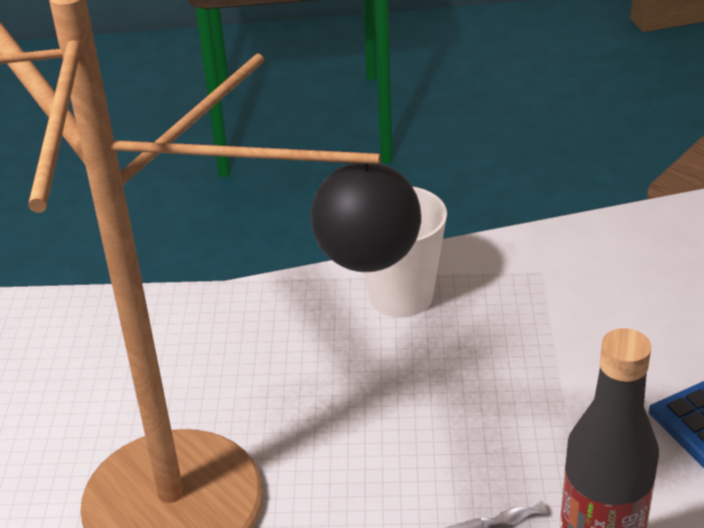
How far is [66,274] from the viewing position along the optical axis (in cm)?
260.8

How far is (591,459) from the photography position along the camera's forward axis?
2.616 ft

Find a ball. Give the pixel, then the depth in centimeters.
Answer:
[365, 216], 70.9 centimeters

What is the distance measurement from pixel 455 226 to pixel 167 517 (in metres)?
1.788

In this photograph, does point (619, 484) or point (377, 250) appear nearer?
point (377, 250)

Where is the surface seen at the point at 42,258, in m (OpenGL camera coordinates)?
(-0.666, 0.012, -2.654)

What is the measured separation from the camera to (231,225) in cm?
271.4

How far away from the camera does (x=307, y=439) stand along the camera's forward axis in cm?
102.2

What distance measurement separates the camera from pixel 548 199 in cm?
273.7

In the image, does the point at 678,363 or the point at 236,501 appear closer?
the point at 236,501

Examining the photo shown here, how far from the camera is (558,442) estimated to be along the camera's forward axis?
1.007 m

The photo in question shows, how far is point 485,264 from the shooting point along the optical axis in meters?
1.189

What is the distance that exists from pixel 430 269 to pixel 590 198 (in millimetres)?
1698

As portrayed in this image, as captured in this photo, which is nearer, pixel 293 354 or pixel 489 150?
pixel 293 354

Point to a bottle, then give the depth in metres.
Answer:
(612, 443), 0.786 metres

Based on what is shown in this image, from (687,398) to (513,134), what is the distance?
1976mm

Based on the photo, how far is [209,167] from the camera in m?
2.893

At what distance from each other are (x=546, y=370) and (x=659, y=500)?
0.534 ft

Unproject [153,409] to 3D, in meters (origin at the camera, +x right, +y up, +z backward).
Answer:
(-0.144, -0.106, -0.893)
